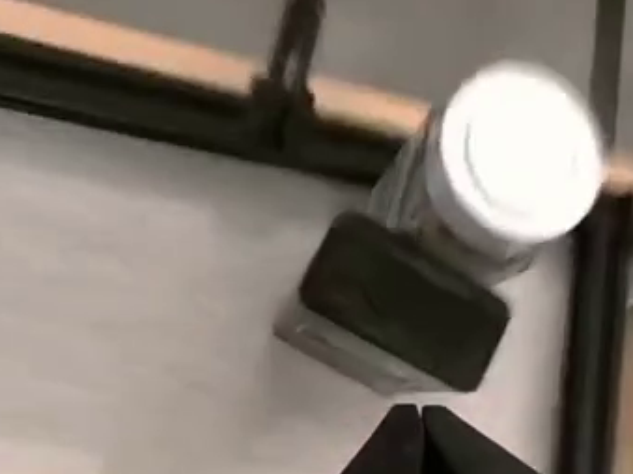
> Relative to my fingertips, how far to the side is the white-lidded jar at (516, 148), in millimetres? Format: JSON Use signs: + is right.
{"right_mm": 29}
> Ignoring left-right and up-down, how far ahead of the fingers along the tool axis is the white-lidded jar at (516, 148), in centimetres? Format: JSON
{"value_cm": 6.9}
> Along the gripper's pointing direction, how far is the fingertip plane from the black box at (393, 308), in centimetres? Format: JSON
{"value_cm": 6.9}
